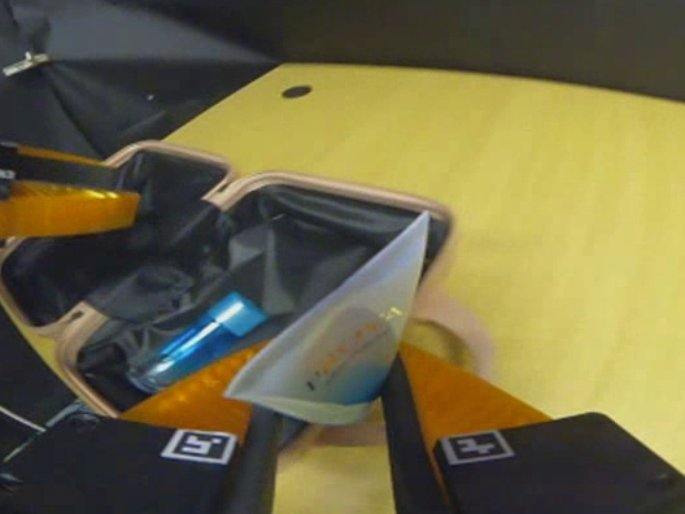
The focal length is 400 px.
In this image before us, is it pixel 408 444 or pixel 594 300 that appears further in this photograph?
pixel 594 300

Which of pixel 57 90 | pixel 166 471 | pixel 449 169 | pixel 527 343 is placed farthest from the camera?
pixel 57 90

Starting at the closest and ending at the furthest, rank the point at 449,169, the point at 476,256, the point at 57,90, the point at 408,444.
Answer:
the point at 408,444, the point at 476,256, the point at 449,169, the point at 57,90

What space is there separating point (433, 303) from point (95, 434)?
0.856ft

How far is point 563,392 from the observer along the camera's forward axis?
0.247 meters

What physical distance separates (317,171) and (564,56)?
0.417m

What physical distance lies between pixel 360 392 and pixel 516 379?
201mm

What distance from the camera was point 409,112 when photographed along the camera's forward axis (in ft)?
1.687

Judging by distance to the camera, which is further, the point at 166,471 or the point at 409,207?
the point at 409,207

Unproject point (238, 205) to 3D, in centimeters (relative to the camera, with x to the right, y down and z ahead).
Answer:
(-10.3, -5.6, 37.7)

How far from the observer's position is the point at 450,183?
1.358ft

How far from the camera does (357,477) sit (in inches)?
9.22

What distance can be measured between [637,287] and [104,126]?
2.998 ft

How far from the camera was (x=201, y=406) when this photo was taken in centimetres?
10.0

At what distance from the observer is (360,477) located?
233mm

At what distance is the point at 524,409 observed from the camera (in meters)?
0.096

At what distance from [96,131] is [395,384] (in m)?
0.825

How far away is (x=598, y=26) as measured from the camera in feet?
1.111

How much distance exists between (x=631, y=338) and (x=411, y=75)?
54.5cm

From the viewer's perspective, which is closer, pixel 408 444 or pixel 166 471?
pixel 166 471

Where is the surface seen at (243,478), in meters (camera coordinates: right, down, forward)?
(-0.021, 0.058, 0.073)

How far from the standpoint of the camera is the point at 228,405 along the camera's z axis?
103mm

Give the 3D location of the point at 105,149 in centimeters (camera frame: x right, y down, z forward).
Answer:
(-51.6, -25.0, 70.8)
